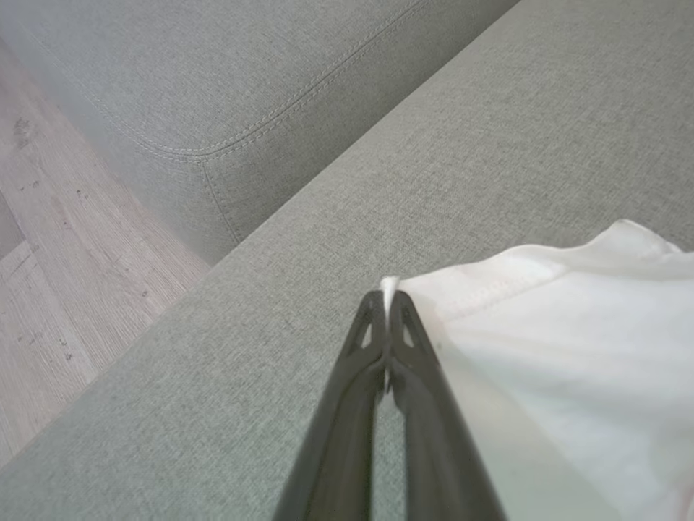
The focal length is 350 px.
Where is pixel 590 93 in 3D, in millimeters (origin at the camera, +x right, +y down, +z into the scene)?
(130, -90, 177)

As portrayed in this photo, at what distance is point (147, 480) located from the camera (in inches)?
5.78

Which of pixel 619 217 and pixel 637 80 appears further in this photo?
pixel 637 80

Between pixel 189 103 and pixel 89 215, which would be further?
pixel 89 215

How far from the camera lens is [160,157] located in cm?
30.6

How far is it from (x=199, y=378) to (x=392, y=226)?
0.11 meters

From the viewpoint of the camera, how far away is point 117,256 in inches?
28.45

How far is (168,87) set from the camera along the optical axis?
0.32 meters

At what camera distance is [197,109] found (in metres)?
0.30

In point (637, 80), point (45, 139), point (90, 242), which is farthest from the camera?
point (45, 139)

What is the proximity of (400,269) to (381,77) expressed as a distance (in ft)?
0.77

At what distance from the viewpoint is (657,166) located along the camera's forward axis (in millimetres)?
145

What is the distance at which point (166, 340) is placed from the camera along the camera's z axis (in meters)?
0.19

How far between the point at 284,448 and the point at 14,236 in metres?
0.98

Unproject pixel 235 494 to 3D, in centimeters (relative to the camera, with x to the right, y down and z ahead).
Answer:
(-4.3, 8.9, 13.4)

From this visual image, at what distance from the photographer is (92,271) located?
718 millimetres

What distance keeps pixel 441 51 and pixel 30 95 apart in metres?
1.27

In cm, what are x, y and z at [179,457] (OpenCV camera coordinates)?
(-6.9, 8.1, 14.7)

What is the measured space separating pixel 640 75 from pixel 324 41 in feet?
0.78

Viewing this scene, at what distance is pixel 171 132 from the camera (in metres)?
0.30

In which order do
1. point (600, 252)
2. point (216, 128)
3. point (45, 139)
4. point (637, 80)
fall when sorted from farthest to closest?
point (45, 139)
point (216, 128)
point (637, 80)
point (600, 252)

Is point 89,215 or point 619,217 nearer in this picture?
point 619,217

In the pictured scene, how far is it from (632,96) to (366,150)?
0.474 feet
